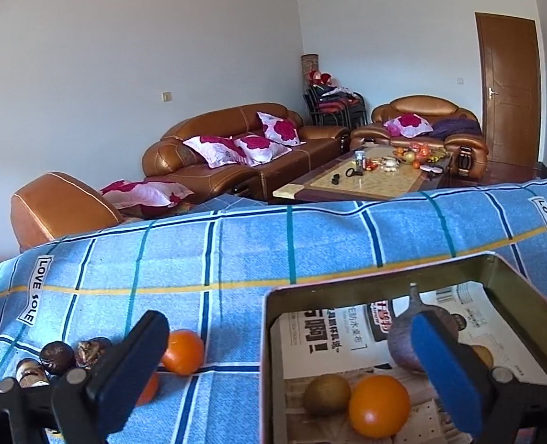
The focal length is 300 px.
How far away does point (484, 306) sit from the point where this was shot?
Around 19.9 cm.
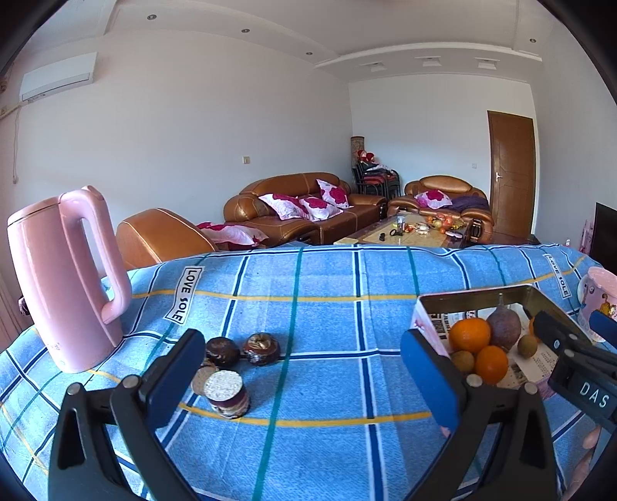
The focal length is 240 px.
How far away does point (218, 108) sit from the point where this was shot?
Around 203.9 cm.
